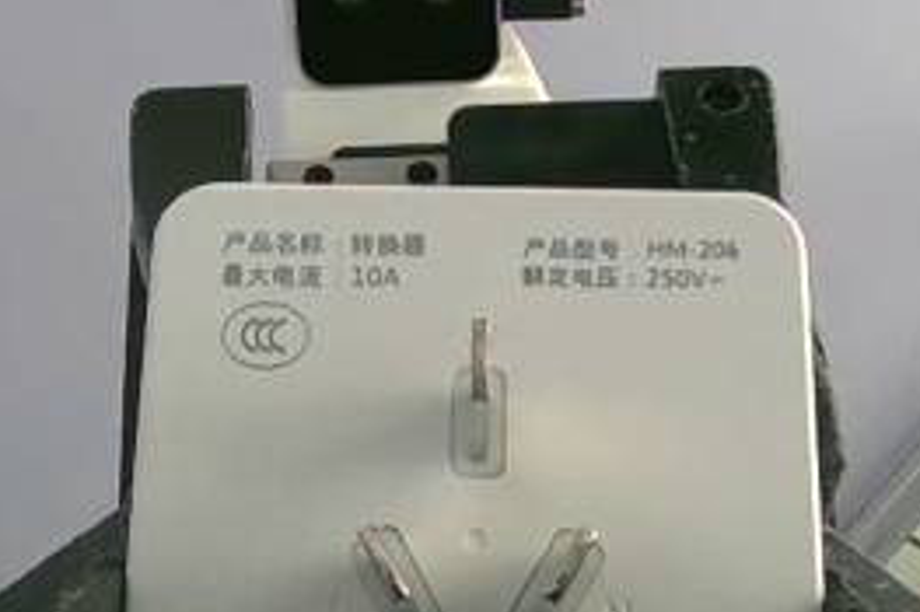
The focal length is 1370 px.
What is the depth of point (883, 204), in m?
0.791
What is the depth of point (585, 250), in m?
0.126
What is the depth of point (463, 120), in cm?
25.2
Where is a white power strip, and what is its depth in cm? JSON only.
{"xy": [477, 596], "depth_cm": 11.5}
